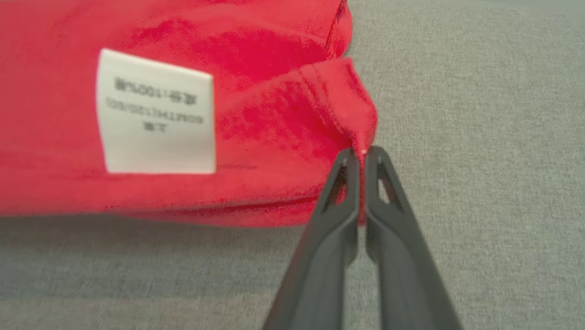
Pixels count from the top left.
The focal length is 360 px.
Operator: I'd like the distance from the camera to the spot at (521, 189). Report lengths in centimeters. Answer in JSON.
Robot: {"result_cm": 21.0}
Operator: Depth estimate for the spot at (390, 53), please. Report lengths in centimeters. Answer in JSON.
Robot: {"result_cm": 26.8}
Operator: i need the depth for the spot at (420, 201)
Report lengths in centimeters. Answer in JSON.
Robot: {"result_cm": 21.0}
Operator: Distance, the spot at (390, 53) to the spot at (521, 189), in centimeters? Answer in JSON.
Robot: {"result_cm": 13.6}
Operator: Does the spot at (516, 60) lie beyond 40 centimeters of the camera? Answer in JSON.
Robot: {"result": false}
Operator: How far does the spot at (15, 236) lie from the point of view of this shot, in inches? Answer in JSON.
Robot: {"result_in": 8.6}
